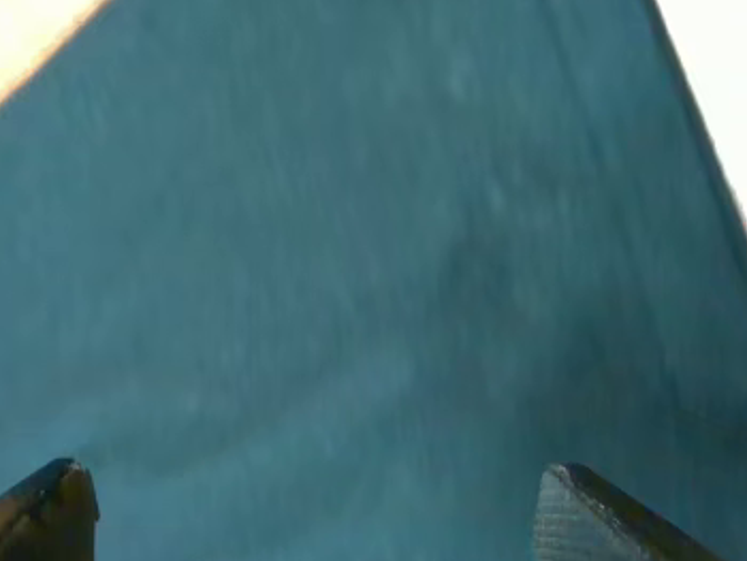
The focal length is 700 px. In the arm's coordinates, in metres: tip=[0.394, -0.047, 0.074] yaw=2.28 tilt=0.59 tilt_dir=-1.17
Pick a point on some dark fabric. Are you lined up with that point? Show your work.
Dark fabric: at (316, 269)
Spot straight below the gripper: (505, 319)
Error right in the image ≈ -0.053 m
Error up in the image ≈ 0.003 m
Image right, in the arm's axes = (cos(yaw), sin(yaw)) = (cos(2.28), sin(2.28)) = (-0.651, 0.759)
Image up, in the arm's axes = (-sin(yaw), cos(yaw)) = (-0.759, -0.651)
Move = error right · image right + error up · image up = -0.053 · (-0.651, 0.759) + 0.003 · (-0.759, -0.651) = (0.032, -0.042) m
Goal = tip + move = (0.394, -0.047) + (0.032, -0.042) = (0.426, -0.089) m
Length of the move = √(0.032² + (-0.042)²) = 0.053 m
Lined up (within 0.02 m)? 0.053 ≥ 0.02, so no
